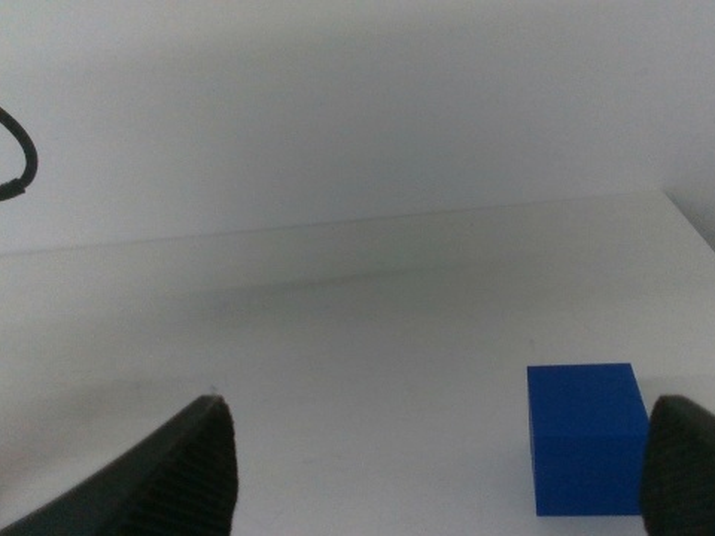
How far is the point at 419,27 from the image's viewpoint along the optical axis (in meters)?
0.580

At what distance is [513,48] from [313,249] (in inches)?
9.83

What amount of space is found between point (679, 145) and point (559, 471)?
431 mm

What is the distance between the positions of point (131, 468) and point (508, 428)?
0.311m

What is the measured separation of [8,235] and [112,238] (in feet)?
0.340

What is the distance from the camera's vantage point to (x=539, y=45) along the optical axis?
57.9cm

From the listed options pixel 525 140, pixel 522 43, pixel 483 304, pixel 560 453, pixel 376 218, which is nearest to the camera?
pixel 560 453

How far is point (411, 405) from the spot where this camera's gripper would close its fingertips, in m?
0.287

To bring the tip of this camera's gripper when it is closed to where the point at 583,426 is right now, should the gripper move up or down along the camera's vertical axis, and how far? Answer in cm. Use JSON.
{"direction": "down", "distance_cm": 3.7}

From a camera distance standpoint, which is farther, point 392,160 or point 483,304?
point 392,160

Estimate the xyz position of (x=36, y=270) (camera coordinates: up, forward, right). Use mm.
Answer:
(-2, 646, -295)

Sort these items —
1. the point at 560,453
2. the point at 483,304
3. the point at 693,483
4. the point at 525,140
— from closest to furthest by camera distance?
the point at 693,483 < the point at 560,453 < the point at 483,304 < the point at 525,140

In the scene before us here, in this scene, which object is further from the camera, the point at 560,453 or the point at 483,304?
the point at 483,304

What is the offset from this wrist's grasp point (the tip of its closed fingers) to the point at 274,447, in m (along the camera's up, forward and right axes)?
(-0.069, 0.265, -0.061)

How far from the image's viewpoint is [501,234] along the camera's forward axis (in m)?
0.589

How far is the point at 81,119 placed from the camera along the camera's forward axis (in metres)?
0.642

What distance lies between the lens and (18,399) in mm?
456

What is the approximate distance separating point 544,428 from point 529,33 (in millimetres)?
402

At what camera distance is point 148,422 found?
1.376ft

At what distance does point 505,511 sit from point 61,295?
0.426 metres

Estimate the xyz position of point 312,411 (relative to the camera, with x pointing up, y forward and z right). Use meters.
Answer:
(-0.086, 0.407, -0.027)

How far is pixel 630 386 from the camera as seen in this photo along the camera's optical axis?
0.994 ft

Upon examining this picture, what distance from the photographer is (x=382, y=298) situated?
1.701 ft

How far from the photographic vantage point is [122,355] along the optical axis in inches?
19.40

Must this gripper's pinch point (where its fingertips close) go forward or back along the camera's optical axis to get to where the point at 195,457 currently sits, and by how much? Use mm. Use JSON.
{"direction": "back", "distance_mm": 19}

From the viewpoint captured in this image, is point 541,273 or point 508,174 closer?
point 541,273

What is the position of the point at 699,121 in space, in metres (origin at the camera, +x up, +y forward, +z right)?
(0.134, 0.598, 0.312)
